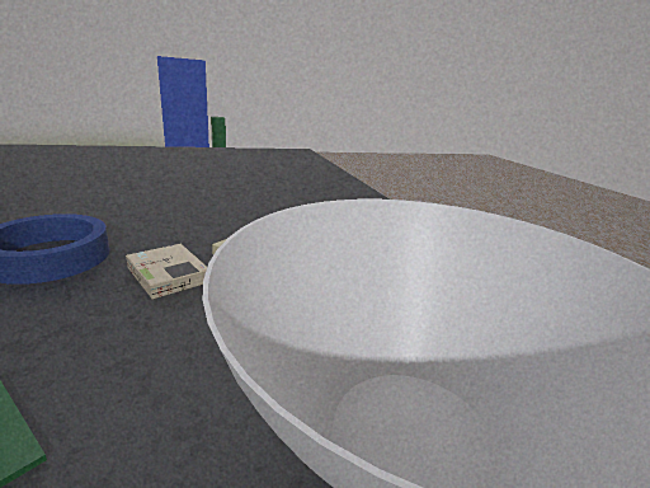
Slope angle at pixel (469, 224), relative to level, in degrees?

roughly 72°

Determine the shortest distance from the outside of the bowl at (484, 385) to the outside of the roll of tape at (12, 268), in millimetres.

roughly 207 mm

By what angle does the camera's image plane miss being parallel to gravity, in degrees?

roughly 24°

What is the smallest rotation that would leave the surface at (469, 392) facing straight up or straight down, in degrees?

roughly 53°

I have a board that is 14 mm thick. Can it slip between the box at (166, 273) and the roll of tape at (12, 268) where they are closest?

yes

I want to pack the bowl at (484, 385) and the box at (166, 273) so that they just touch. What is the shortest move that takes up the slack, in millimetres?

roughly 130 mm

